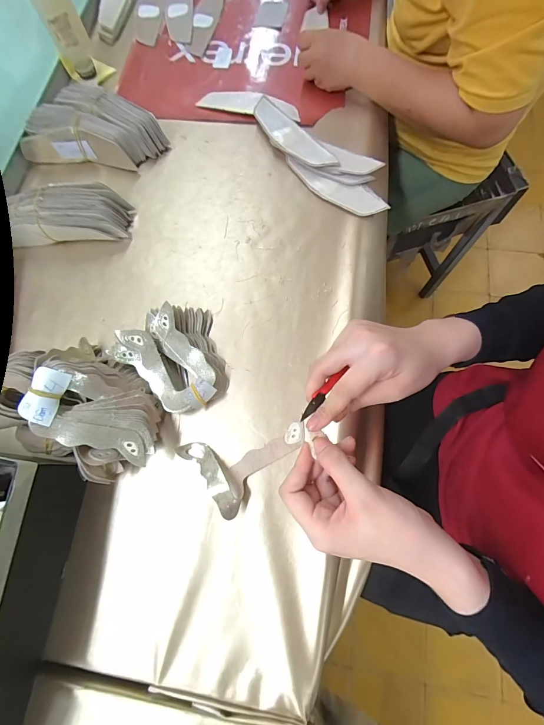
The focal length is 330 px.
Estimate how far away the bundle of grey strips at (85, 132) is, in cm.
51.3
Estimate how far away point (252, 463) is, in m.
0.357
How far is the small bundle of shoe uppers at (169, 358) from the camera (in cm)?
40.4
